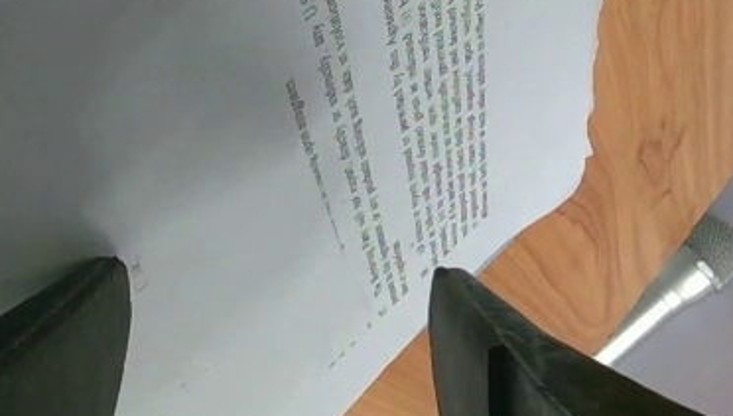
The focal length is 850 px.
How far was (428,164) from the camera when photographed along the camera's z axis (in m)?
0.214

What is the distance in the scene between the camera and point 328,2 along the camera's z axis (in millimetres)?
151

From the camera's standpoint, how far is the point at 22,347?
0.097m

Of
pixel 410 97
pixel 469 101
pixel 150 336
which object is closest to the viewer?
pixel 150 336

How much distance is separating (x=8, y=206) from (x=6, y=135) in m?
0.012

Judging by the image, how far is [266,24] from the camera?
0.470ft

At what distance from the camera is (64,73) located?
117 millimetres

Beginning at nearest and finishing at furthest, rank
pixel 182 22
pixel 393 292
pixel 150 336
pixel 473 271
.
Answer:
pixel 182 22 < pixel 150 336 < pixel 393 292 < pixel 473 271

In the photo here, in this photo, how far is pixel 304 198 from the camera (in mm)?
181

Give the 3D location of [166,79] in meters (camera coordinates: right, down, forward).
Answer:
(-0.032, -0.021, 0.133)

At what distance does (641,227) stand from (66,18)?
0.358m

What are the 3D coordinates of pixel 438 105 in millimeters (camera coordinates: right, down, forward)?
(17, -24, 201)

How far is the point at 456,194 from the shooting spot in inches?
9.28

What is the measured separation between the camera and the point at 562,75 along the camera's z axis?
242 millimetres

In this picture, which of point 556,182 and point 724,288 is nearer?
point 556,182

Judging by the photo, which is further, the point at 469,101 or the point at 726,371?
the point at 726,371

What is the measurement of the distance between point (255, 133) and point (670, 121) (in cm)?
25.5

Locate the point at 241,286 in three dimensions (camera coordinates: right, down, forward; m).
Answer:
(-0.027, 0.017, 0.182)

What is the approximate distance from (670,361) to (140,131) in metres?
0.513

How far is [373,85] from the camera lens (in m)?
0.177

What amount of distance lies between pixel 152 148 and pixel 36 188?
0.021 metres

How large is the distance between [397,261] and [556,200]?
8.5cm

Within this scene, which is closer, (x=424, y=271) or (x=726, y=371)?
(x=424, y=271)
